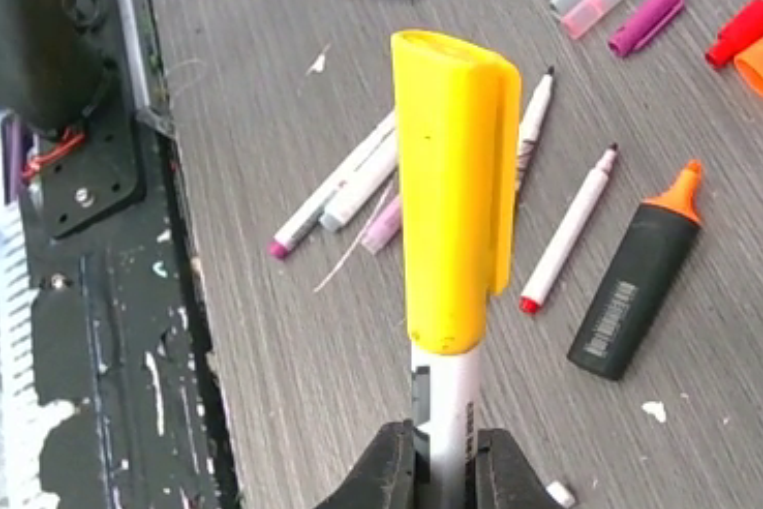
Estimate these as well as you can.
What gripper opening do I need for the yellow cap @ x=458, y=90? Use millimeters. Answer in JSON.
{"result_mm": 14}
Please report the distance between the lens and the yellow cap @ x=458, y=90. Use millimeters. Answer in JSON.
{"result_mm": 90}
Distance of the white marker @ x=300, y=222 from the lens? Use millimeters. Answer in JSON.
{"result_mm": 413}
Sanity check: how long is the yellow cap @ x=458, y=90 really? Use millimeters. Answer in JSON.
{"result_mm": 40}
